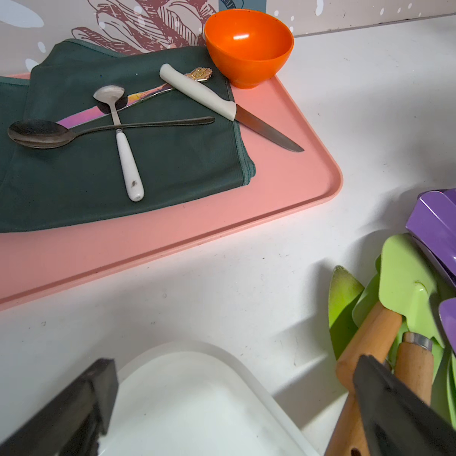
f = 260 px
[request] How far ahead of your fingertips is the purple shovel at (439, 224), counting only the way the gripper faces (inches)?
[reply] approx. 6.3 inches
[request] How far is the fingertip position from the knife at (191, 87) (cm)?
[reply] approx. 30.7 centimetres
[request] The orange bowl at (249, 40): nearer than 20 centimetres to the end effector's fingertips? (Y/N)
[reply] N
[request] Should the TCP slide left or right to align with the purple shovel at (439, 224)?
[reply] right
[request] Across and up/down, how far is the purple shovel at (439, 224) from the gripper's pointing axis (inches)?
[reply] right by 7.8 inches; down by 1.0 inches
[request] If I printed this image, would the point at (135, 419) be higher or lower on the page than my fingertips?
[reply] lower
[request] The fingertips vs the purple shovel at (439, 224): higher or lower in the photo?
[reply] lower
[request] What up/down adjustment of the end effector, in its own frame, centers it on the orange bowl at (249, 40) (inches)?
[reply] up by 5.5 inches
